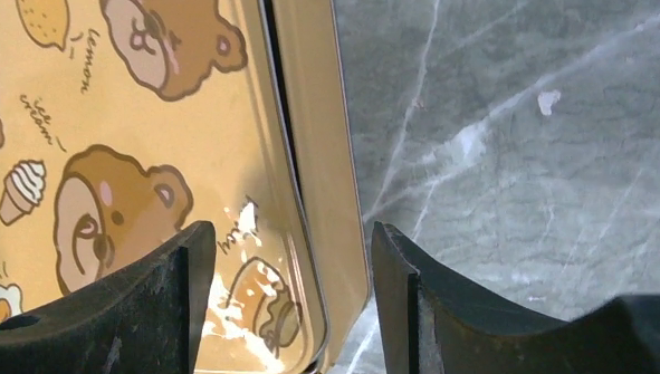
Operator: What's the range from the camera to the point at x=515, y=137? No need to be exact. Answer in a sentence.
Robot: It's about 19 cm away.
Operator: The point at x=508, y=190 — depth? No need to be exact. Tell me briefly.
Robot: Maybe 20 cm.
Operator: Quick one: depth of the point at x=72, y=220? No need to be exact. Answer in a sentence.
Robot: Its depth is about 19 cm.
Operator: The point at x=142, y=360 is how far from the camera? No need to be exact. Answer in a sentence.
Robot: The depth is 9 cm.
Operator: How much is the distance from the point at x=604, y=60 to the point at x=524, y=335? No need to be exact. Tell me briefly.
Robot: Roughly 16 cm in a straight line.
